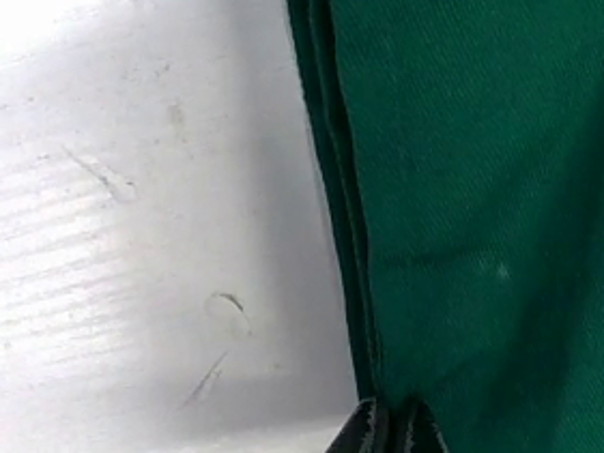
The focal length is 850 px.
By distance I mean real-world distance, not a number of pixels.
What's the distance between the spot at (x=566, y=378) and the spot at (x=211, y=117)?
7.8 centimeters

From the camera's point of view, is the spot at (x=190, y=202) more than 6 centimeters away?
yep

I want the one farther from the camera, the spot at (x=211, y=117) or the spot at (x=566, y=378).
the spot at (x=566, y=378)

